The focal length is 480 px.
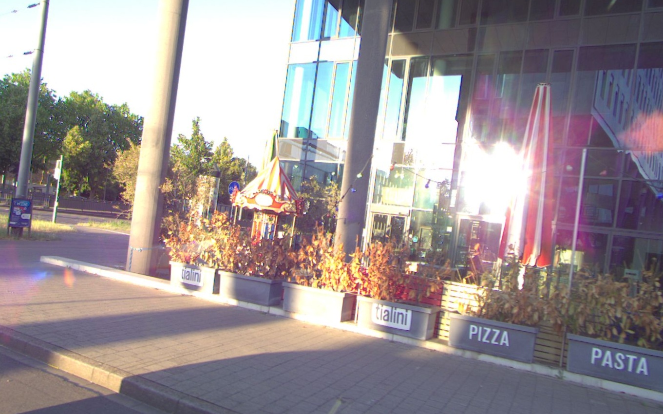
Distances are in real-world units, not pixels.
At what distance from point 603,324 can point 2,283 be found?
831cm

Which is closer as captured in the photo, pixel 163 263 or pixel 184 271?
pixel 184 271

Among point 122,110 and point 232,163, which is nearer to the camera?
point 232,163

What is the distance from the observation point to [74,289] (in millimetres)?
7310

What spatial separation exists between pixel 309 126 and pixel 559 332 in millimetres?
12639

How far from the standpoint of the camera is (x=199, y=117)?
96.9ft

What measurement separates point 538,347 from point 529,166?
4.10m

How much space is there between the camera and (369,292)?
727 centimetres

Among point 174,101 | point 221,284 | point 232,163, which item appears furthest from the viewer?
point 232,163

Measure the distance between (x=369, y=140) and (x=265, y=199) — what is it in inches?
102

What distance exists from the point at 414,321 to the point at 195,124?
25855 millimetres

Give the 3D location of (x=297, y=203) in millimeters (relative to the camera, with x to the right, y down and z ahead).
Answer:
(-717, -73, 10011)

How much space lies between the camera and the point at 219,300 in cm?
779

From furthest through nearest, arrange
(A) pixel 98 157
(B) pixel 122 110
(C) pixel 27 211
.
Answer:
(B) pixel 122 110
(A) pixel 98 157
(C) pixel 27 211

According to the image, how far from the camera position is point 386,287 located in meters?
6.56

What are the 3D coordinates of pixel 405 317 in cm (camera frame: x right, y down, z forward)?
(95, 140, 636)

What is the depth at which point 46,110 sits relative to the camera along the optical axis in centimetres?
6710

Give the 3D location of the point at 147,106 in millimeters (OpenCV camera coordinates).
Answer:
(-3800, -1998, 9737)

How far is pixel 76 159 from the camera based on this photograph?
163ft

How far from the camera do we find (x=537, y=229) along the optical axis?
9288 mm

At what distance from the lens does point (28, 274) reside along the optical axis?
8034 millimetres

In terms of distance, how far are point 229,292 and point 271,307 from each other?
0.81 m

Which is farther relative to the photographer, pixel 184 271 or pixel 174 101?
pixel 174 101
